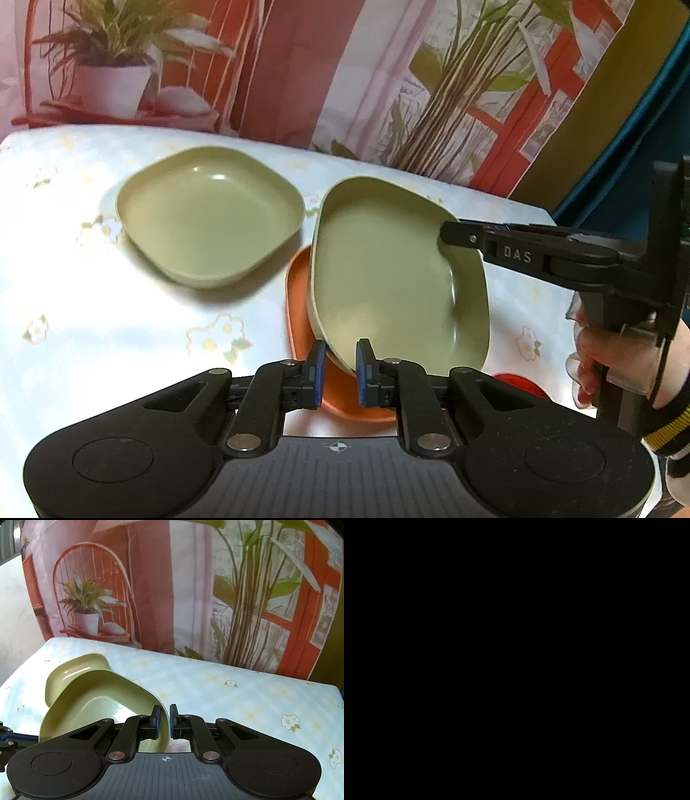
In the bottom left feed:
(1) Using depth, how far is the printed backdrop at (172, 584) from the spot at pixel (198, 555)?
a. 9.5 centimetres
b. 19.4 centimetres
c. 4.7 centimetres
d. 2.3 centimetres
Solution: a
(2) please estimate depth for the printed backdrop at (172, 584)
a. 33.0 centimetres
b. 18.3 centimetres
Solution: a
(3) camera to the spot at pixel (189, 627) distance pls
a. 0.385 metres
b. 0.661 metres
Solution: a
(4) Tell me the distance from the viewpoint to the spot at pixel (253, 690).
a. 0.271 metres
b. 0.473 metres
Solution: a
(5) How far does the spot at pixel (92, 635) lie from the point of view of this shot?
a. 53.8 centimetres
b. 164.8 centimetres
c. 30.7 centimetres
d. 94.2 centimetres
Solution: a
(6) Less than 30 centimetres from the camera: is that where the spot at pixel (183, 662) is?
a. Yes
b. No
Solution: b
